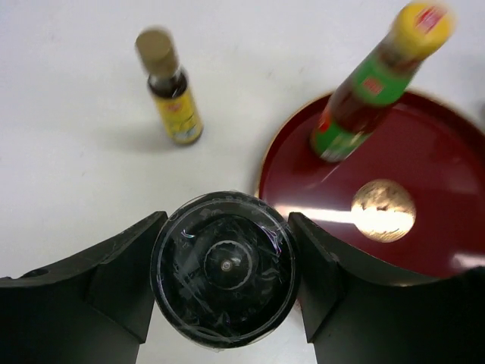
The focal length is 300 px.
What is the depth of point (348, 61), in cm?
39.1
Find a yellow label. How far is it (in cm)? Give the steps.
Position in the image: (179, 114)
Opposite edges: (163, 122), (196, 110)
Size in the image = √((196 − 163)² + (122 − 110)²) = 35 px
Real size ≈ 3.6 cm
Distance = focal length × real size ÷ size in the image = 300 × 3.6 ÷ 35 = 30.9 cm
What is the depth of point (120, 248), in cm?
9.5
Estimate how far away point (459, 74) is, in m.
0.39
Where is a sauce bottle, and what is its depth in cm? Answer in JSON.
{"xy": [423, 26], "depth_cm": 17.4}
